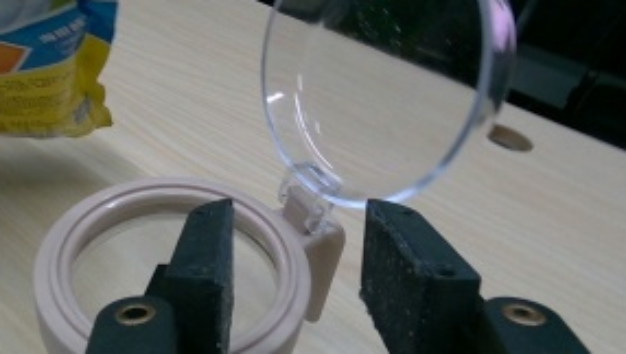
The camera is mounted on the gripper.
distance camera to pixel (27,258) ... 228 mm.
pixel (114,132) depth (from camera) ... 336 mm.
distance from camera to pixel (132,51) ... 449 mm.
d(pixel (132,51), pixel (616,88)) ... 1211 mm.
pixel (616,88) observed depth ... 1254 mm.
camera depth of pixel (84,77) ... 213 mm.
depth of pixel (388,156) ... 151 mm.
